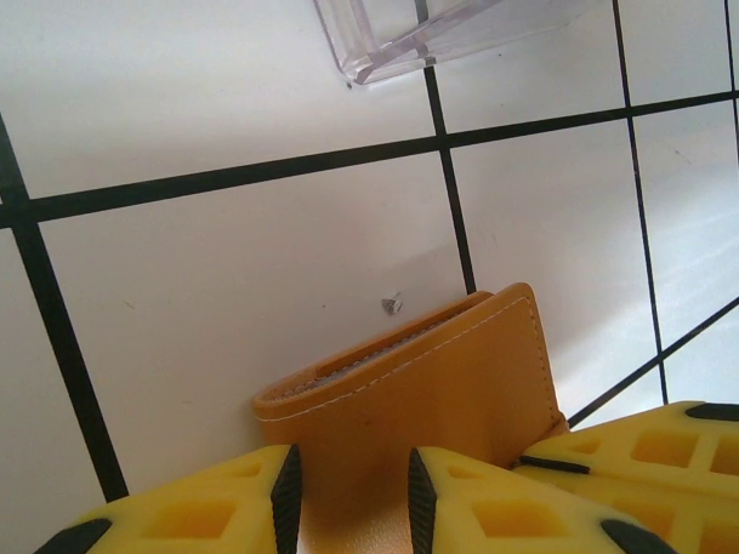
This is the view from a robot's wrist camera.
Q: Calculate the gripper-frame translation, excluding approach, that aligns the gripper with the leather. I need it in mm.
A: 24 millimeters to the right, then 5 millimeters up.
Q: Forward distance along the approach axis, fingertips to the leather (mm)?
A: 19 millimeters.
